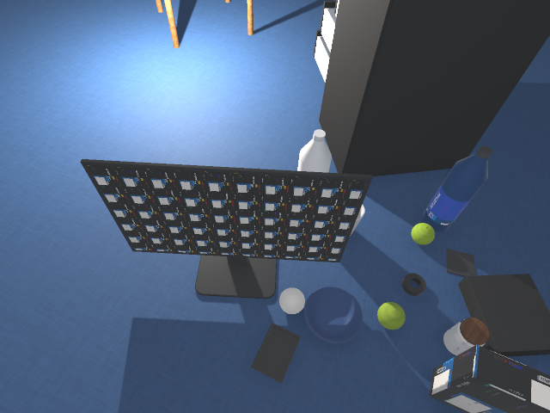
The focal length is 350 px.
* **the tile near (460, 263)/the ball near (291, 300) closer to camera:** the ball
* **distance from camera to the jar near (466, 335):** 803 millimetres
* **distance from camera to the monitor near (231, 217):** 783 millimetres
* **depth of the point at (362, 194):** 701 millimetres
